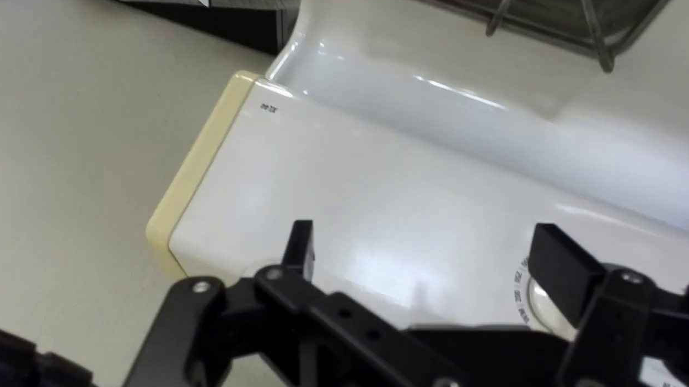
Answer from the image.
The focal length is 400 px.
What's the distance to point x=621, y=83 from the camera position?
~374 mm
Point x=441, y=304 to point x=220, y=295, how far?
~209 mm
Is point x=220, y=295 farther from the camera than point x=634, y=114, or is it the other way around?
point x=634, y=114
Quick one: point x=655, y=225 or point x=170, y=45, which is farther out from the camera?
point x=170, y=45
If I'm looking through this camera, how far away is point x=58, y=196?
~579 mm
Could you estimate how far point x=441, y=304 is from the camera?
~282 mm
